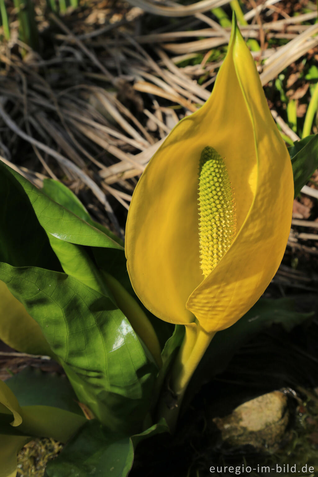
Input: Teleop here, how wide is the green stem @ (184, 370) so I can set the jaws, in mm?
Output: 17 millimetres.
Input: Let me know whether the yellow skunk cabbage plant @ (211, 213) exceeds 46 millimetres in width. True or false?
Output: True.
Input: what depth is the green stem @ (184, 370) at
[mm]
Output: 461 millimetres.
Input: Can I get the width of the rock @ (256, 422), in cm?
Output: 6.4 centimetres.
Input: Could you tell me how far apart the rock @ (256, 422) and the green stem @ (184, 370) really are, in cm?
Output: 10.0 centimetres.
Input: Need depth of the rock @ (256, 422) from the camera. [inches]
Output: 20.0 inches.
